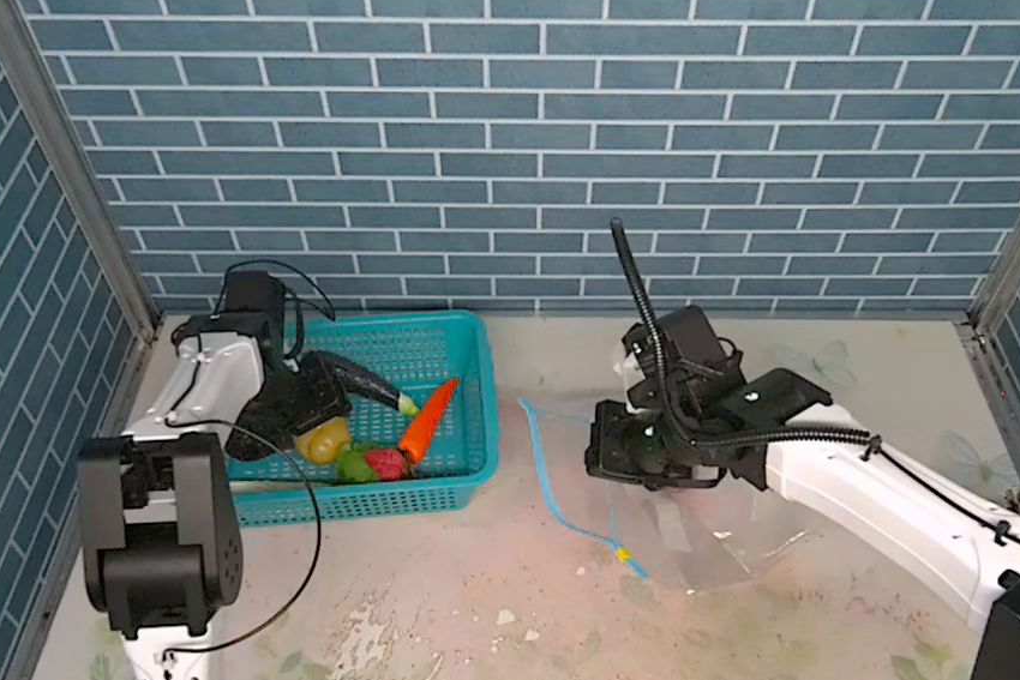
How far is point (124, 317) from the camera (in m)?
1.234
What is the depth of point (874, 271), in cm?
121.7
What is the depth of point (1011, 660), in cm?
48.1
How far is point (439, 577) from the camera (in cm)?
97.9
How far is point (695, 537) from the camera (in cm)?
99.2
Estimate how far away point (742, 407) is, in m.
0.633
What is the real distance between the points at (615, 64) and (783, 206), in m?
0.305
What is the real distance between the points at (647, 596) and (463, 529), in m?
0.222
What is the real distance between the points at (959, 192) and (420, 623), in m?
0.847
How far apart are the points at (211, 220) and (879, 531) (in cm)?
92.0
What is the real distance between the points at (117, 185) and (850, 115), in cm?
89.5
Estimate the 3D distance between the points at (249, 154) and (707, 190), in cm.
56.4
